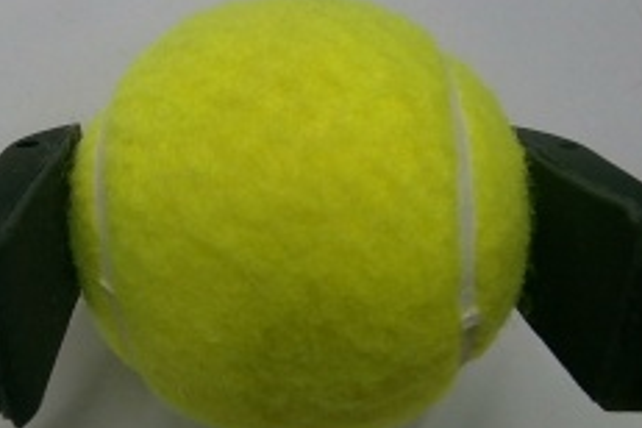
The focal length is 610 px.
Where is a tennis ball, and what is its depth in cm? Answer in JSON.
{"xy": [301, 198], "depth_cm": 5.6}
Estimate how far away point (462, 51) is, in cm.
16.4
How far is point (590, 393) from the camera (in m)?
0.084
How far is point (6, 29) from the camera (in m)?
0.142
